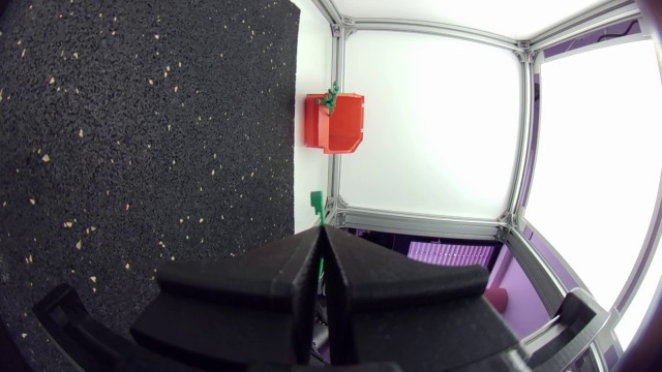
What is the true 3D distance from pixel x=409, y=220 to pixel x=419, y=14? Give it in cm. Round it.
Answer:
75 centimetres
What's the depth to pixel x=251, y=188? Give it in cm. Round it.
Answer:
35 centimetres
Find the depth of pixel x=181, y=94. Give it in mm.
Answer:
197 millimetres
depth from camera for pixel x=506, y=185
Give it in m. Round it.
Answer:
0.71 metres
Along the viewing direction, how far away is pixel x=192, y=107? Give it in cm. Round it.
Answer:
22 centimetres
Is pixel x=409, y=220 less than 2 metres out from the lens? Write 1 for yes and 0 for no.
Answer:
1
